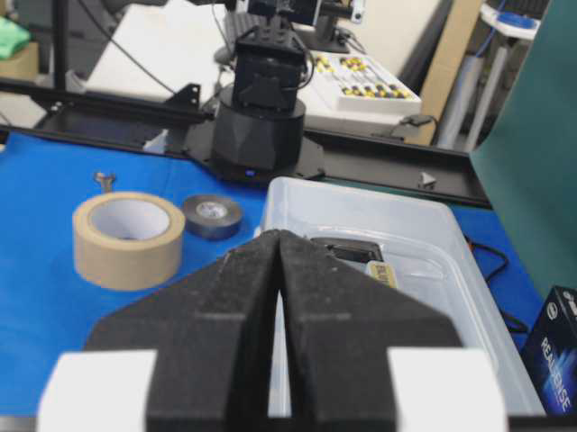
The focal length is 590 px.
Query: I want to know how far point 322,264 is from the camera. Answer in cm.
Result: Approximately 12.2 centimetres
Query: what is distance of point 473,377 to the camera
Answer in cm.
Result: Approximately 7.8 centimetres
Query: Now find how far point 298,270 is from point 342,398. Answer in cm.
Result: Approximately 4.2 centimetres
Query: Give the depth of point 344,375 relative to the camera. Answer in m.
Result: Approximately 0.078 metres
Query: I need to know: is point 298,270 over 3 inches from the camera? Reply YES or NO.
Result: YES
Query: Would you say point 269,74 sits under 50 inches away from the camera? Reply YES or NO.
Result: YES
